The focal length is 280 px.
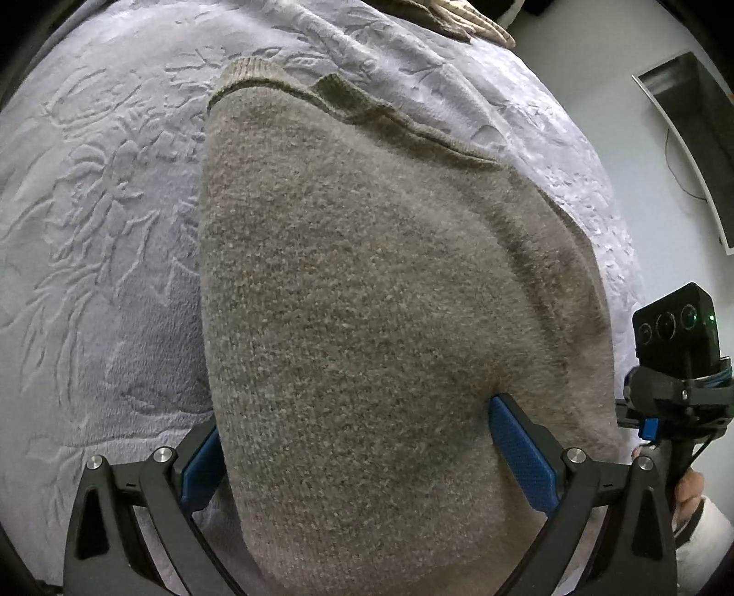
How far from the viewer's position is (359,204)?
81 mm

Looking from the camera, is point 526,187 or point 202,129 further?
point 526,187

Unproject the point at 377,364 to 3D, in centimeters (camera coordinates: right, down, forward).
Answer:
(0.2, 1.4, 7.3)

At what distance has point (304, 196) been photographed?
0.073m

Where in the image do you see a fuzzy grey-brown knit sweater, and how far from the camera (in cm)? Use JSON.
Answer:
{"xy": [358, 284], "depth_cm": 7.5}

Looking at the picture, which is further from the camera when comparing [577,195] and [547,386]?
[577,195]

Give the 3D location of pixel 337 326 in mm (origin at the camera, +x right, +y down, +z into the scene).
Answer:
(-8, 4, 71)

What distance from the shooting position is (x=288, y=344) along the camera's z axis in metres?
0.066

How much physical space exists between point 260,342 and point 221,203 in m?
0.040

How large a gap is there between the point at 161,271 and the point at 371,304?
0.242 ft

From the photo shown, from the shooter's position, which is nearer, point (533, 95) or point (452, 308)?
point (452, 308)

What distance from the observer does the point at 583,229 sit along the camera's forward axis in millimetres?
205

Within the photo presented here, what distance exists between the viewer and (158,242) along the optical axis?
78mm

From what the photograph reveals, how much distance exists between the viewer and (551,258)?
0.128 m

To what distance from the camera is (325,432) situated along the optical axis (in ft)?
0.210

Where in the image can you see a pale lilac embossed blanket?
(101, 193)

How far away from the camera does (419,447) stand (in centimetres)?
7.6

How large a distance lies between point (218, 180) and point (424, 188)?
0.078m
